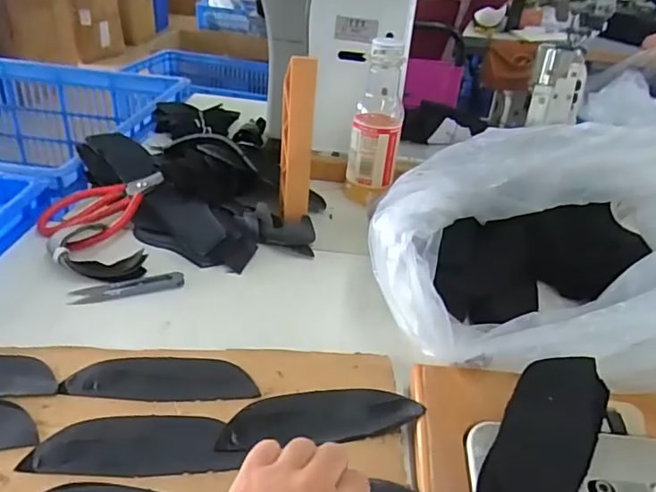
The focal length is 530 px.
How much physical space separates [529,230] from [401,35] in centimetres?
34.4

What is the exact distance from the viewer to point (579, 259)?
1.909 feet

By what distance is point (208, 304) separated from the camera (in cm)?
50.7

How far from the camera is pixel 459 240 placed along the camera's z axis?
52.1cm

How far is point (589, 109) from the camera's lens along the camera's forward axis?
172.1 centimetres

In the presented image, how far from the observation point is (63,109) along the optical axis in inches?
43.48

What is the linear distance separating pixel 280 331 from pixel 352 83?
0.426 meters

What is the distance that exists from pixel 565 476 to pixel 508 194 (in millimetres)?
292

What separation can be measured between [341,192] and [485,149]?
0.867ft

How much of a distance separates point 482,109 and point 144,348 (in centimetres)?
250.8

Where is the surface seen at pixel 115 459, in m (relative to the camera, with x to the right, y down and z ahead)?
(-0.141, 0.142, 0.353)

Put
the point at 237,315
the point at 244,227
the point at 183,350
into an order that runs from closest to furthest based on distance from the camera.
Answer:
the point at 183,350 < the point at 237,315 < the point at 244,227

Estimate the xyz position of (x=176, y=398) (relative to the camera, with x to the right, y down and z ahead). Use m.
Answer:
(-0.114, 0.115, 0.401)

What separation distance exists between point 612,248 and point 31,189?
661mm

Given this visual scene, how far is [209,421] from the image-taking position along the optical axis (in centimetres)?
38.3

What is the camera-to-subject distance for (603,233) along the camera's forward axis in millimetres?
592

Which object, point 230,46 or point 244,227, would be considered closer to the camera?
point 244,227

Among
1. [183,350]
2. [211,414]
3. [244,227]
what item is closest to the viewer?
[211,414]

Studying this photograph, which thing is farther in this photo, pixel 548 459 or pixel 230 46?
pixel 230 46

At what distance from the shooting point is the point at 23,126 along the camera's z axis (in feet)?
3.682

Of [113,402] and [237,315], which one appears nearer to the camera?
[113,402]

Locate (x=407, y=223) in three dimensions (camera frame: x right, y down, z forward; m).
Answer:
(0.068, -0.019, 0.453)

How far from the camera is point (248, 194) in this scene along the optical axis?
27.71 inches
